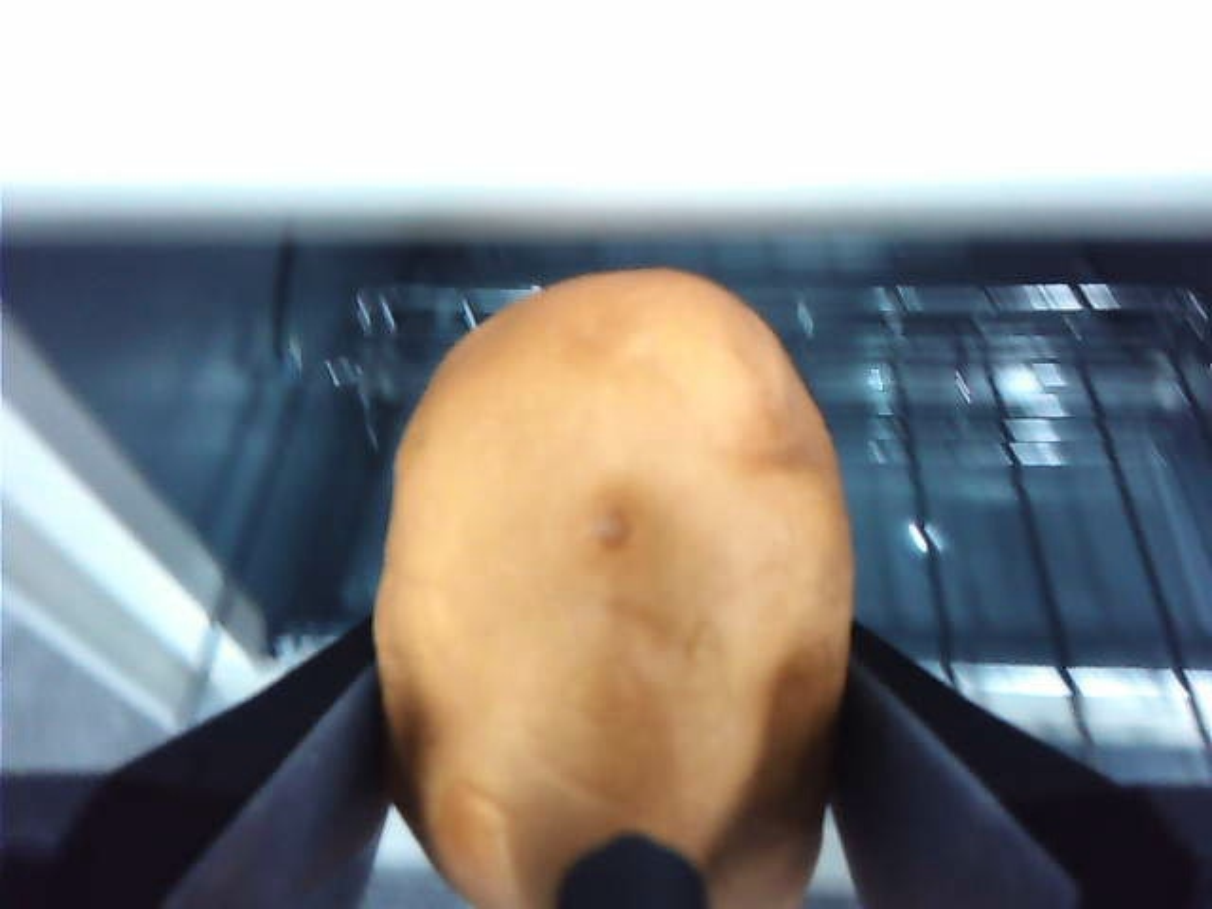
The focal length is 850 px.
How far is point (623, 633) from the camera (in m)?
0.080
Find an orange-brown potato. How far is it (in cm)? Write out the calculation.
Pixel: (612, 610)
Endpoints: (611, 273), (615, 836)
Size in pixels = sqrt((615 - 611)**2 + (836 - 273)**2) = 563 px
Actual size ~ 5.8 cm
Depth = focal length * actual size / size in pixels = 850 * 5.8 / 563 = 8.8 cm
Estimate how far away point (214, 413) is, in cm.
20.0
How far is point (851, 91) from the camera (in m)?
0.136
